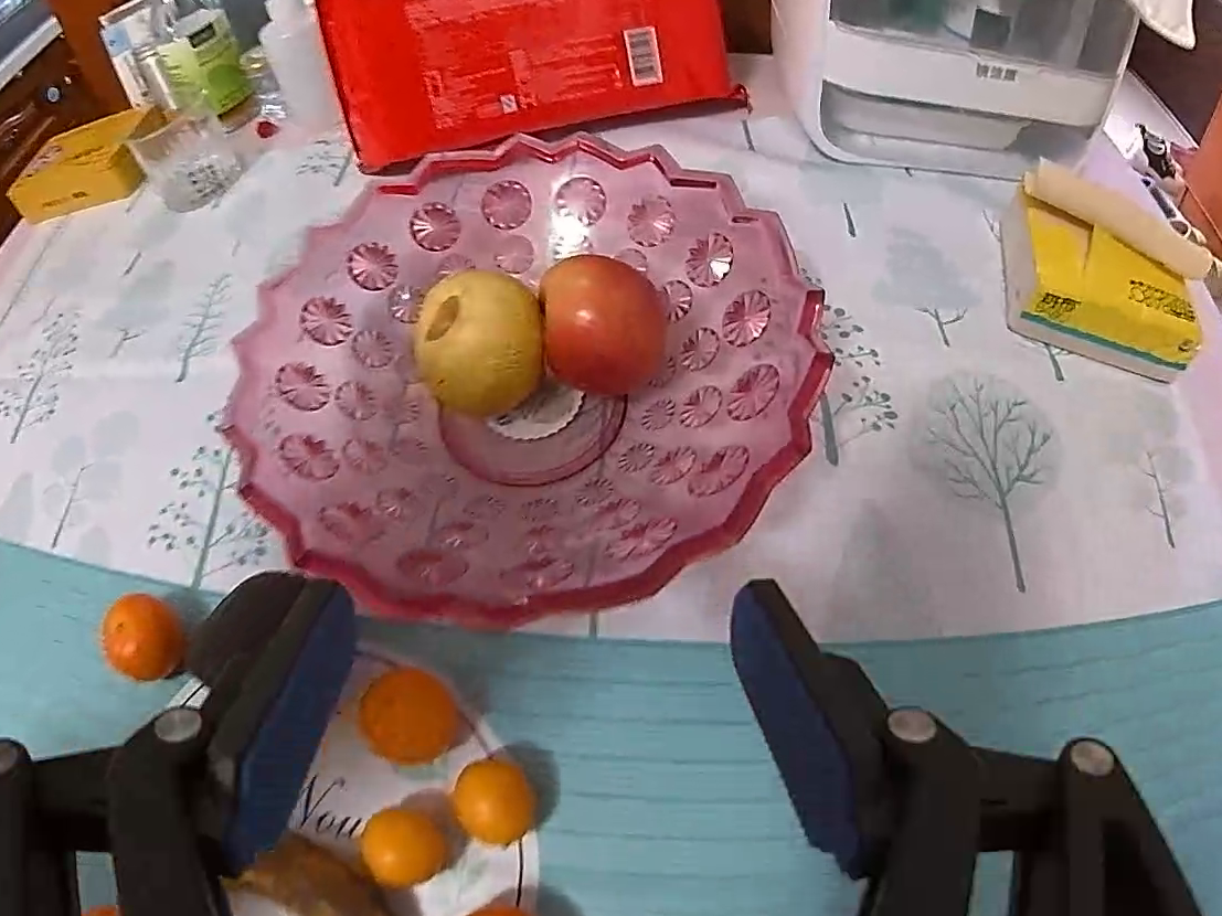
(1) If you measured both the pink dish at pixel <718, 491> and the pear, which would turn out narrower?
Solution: pear
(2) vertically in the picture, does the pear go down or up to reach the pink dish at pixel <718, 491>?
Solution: down
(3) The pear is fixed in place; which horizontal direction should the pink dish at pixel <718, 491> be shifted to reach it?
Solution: left
